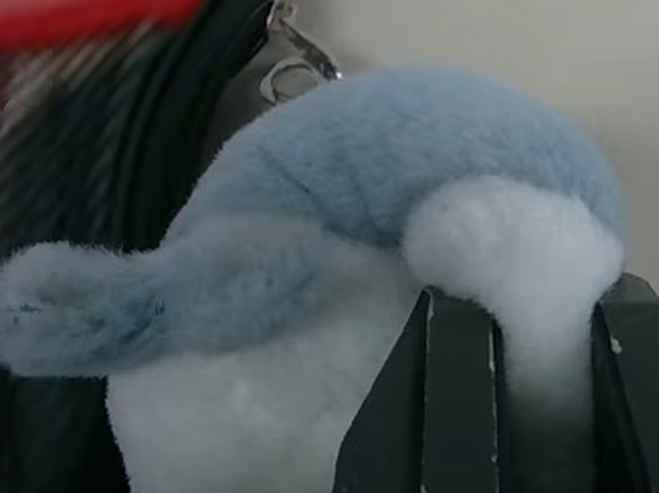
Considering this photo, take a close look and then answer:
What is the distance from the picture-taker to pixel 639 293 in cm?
8.0

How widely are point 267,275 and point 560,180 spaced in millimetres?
34

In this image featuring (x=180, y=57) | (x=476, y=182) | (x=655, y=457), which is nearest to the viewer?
(x=655, y=457)

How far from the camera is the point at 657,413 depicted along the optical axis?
0.064 metres

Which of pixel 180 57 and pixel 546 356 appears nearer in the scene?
pixel 546 356

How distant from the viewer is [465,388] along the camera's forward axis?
0.067 meters

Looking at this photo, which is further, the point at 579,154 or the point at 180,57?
the point at 180,57

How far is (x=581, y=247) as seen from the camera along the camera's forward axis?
3.12 inches

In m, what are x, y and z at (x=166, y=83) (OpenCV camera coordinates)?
(-0.029, -0.030, 0.149)

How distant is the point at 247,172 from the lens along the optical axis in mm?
99

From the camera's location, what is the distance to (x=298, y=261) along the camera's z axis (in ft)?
0.300

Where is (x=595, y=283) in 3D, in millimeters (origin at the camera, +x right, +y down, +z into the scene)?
(27, 4, 79)

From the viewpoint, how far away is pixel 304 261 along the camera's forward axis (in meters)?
0.092

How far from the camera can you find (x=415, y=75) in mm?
100

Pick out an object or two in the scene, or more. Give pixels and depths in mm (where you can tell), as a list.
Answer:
- metal clip (308, 51)
- small blue-and-white plush charm (342, 271): 93 mm

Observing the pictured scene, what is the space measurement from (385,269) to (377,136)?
15 millimetres
